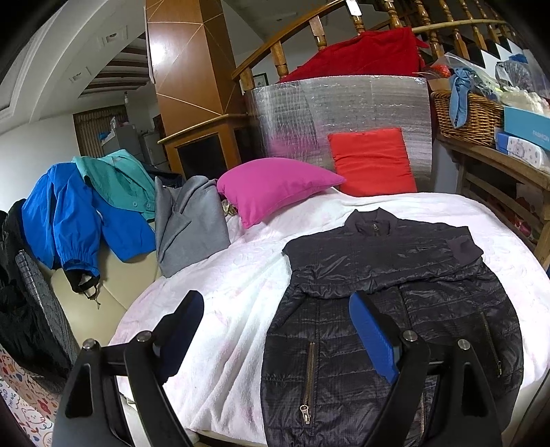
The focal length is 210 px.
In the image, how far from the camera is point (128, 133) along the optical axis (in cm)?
315.1

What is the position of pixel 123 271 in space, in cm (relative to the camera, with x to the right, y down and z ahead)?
(-45.2, 10.7, 50.5)

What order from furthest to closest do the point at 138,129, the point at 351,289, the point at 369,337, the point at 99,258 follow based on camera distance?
the point at 138,129 > the point at 99,258 > the point at 351,289 > the point at 369,337

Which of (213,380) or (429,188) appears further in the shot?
(429,188)

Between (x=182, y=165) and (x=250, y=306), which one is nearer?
(x=250, y=306)

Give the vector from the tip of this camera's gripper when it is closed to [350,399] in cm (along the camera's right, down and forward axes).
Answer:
(10.1, 18.3, 7.3)

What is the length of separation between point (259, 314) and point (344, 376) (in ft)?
0.73

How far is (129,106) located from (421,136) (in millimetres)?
5493

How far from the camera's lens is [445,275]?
329 millimetres

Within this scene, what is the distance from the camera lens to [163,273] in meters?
0.62

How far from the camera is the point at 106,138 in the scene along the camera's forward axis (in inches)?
116.04

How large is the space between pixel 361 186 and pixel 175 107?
103.1 cm

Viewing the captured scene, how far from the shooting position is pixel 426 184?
98.6cm

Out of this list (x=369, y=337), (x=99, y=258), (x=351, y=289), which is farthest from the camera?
(x=99, y=258)

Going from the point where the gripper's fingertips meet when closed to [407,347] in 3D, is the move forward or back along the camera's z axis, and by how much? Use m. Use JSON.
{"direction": "back", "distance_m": 0.068}

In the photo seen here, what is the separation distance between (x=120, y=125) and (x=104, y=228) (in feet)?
14.21

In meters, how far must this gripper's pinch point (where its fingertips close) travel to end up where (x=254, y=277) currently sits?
0.40

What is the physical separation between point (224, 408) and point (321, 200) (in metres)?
0.69

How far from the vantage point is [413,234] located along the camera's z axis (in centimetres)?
48.6

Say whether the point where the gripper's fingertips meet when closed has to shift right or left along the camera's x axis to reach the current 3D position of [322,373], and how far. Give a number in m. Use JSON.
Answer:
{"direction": "right", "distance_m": 0.071}

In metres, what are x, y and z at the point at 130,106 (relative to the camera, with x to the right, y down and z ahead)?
(-3.381, -3.041, 3.381)

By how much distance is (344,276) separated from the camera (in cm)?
40.9

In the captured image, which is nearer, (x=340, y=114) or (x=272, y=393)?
(x=272, y=393)

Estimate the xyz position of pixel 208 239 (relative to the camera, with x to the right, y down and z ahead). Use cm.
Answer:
(-22.5, 1.3, 69.7)

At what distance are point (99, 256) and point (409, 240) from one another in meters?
0.84

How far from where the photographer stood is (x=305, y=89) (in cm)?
89.7

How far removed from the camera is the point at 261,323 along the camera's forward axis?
39.3cm
